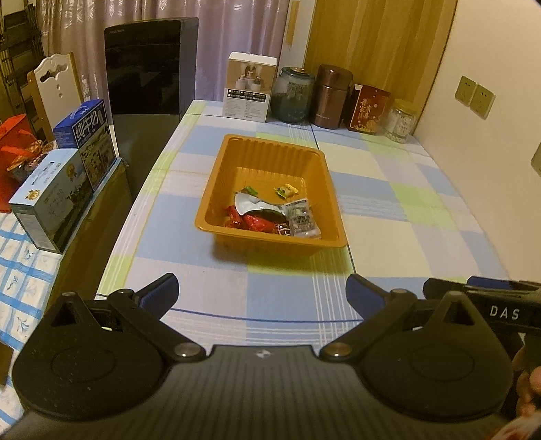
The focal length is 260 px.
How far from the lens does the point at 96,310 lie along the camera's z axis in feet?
0.252

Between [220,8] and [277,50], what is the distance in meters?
0.460

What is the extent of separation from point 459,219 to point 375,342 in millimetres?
696

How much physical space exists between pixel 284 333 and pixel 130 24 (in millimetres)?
1009

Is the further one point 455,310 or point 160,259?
point 160,259

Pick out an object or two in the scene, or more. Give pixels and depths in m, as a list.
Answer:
- yellow candy (287, 189): 0.513 m
- grey-white packet (301, 218): 0.417 m
- brown canister (330, 97): 0.709 m
- white box (249, 88): 0.651 m
- red box (367, 108): 0.735 m
- orange plastic tray (269, 151): 0.531 m

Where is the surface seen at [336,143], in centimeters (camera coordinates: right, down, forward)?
(19.5, -22.3, 71.4)

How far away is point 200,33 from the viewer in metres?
1.241

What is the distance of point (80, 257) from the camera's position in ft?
2.250

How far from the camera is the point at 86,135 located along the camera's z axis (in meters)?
0.671

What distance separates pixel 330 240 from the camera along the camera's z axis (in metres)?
0.391

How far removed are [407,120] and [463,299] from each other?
86.9cm

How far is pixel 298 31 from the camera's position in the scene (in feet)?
2.619

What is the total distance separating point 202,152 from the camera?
571 millimetres

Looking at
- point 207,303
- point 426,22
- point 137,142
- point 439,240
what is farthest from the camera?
point 137,142

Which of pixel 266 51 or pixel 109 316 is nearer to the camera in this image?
pixel 109 316

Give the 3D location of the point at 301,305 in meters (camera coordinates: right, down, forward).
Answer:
(0.044, 0.121, 0.348)

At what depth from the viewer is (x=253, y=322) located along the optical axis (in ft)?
1.050
